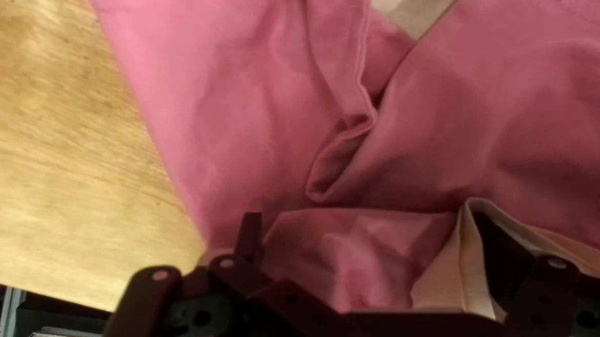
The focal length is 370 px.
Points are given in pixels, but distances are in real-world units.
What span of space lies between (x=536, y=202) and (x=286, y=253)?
0.129m

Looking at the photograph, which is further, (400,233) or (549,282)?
(400,233)

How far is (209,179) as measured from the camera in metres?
0.184

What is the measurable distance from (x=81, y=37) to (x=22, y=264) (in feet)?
0.412

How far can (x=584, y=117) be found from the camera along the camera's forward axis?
0.181 meters

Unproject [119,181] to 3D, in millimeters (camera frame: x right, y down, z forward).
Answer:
(-91, 7, 186)

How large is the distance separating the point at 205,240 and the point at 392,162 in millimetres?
103

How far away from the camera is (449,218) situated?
182 millimetres

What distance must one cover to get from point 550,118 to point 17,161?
0.257 meters

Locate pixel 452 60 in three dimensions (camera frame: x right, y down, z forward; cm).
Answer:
(6.9, -4.9, 17.2)

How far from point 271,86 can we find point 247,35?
0.96 inches

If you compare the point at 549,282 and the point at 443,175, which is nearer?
the point at 549,282

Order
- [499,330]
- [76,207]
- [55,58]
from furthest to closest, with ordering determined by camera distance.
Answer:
[76,207] → [55,58] → [499,330]

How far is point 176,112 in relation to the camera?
0.170m

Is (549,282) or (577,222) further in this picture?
(577,222)

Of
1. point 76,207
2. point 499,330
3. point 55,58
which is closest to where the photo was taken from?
point 499,330

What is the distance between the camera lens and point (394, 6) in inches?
6.51

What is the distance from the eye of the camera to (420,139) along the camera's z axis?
181 millimetres

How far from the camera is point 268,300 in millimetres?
90

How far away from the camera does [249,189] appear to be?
189 millimetres

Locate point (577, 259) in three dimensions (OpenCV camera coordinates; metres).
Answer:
(0.123, 0.041, 0.169)

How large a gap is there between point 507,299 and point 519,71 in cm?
10.6

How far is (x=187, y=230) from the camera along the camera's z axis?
7.76 inches
